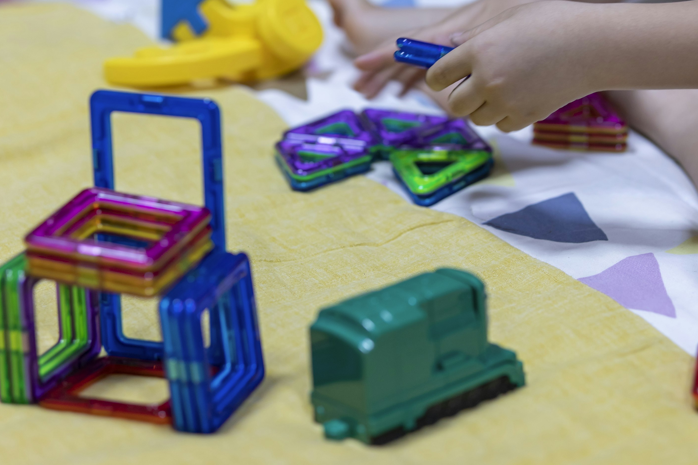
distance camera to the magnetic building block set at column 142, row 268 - 60 cm
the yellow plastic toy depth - 100 cm
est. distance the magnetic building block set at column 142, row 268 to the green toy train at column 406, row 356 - 12 cm
